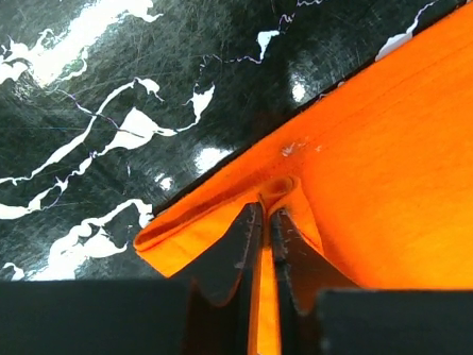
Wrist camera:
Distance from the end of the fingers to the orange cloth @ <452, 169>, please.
9.0 centimetres
